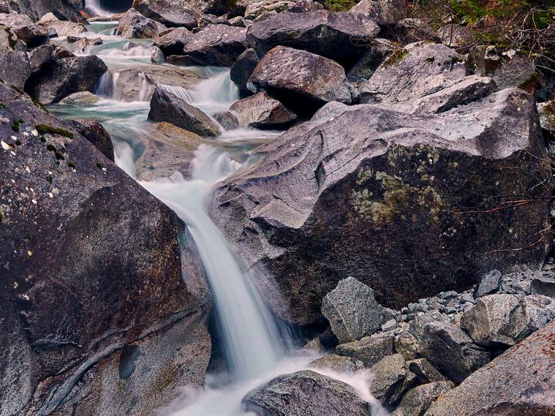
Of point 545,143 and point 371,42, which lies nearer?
point 545,143

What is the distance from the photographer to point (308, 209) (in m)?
8.61

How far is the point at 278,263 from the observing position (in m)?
8.64

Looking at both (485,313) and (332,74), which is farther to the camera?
(332,74)

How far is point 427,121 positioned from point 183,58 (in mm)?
7696

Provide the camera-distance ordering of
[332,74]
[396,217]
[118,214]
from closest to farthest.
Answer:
1. [118,214]
2. [396,217]
3. [332,74]

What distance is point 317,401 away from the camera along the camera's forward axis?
7564 mm

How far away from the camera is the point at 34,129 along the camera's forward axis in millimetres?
7110

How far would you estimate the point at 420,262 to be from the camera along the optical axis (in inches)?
341

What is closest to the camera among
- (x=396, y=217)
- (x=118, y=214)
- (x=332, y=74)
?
(x=118, y=214)

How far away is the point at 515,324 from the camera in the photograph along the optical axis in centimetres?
745

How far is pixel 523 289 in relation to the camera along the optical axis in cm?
848

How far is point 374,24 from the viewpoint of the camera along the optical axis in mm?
13039

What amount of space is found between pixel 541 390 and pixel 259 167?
4.08 metres

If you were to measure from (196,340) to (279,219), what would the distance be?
5.05 feet

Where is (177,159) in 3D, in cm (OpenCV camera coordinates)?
(-118, -55, 1063)

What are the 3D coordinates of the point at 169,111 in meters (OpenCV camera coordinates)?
(-1.42, -1.25, 12.00)

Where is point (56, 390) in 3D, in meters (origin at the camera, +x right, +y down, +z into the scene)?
(-1.67, 1.39, 6.62)

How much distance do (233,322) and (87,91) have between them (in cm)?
669

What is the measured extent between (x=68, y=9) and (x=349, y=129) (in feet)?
47.0

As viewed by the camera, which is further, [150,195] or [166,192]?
[166,192]

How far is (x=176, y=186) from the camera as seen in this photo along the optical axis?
9600 millimetres

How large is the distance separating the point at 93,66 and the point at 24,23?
319 cm
